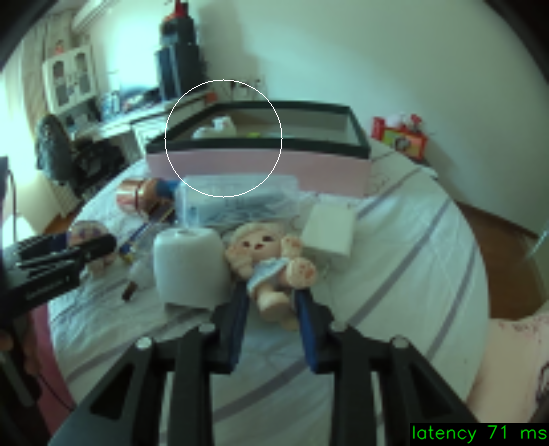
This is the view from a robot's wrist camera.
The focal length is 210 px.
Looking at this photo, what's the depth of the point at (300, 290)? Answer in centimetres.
10.5 centimeters
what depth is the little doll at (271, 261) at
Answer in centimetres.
11.3 centimeters
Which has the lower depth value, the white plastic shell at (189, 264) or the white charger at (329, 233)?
the white plastic shell
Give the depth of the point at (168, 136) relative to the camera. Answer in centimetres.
27.0 centimeters
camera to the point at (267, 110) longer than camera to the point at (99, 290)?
yep
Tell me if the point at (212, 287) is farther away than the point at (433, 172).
nope
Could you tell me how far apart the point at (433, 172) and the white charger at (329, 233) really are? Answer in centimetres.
121.3 centimeters
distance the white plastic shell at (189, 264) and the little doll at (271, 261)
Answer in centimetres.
4.6 centimeters
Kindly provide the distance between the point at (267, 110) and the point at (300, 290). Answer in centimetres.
38.7 centimeters
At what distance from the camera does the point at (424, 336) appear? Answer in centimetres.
10.2 centimeters
